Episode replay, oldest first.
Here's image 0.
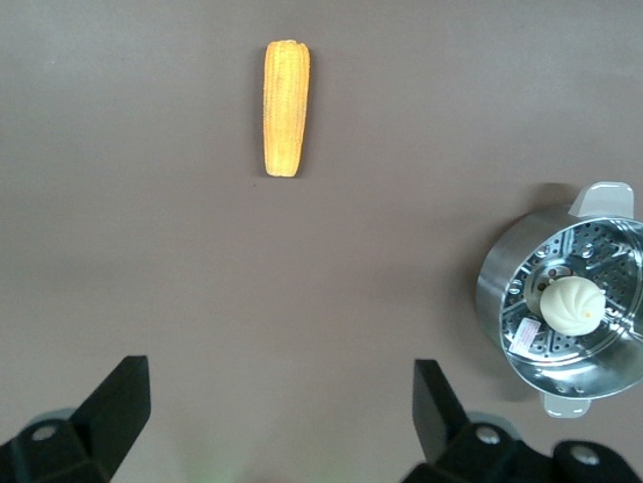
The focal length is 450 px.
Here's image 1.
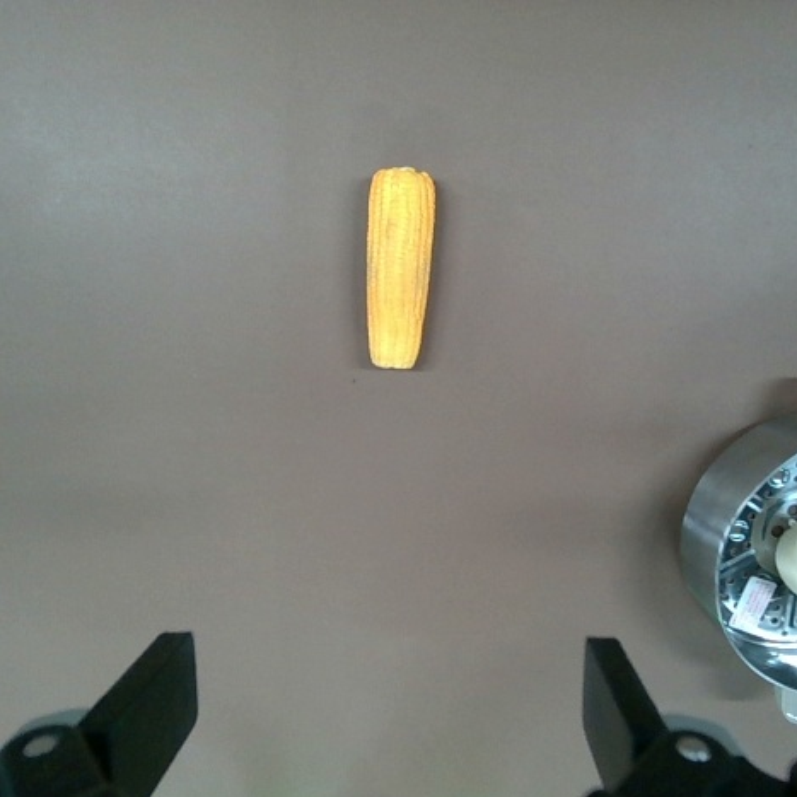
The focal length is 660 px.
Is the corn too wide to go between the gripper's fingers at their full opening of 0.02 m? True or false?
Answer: True
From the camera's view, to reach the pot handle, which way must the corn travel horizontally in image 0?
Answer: Right
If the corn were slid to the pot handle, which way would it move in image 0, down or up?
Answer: Down
